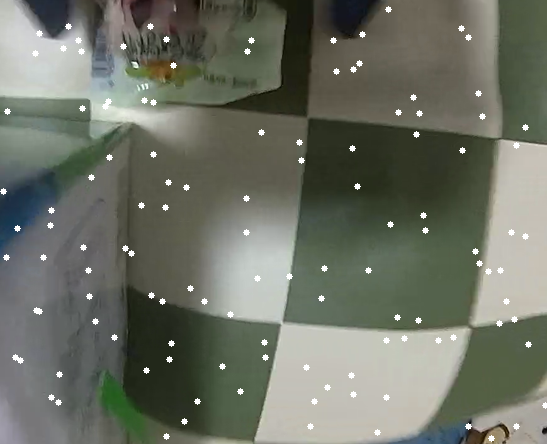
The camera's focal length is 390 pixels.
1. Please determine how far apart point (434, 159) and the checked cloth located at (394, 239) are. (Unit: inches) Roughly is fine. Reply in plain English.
1 in
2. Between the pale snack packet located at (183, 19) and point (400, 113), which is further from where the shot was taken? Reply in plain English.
Probably point (400, 113).
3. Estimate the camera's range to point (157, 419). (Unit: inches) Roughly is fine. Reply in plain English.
That's 6 in.
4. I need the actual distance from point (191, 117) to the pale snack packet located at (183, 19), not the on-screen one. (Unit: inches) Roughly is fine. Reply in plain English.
Straight line: 1 in.
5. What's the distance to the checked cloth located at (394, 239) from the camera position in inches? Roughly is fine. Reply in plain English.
The depth is 5 in.
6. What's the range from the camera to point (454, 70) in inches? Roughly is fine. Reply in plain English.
Estimated at 5 in.
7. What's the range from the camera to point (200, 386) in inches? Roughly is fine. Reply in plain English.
Roughly 6 in from the viewpoint.
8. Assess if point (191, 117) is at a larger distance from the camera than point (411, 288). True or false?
false
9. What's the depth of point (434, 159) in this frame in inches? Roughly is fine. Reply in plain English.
Around 5 in.
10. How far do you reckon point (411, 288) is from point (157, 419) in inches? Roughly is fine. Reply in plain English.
5 in or so.
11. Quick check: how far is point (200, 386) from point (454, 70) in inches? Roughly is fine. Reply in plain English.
Around 6 in.
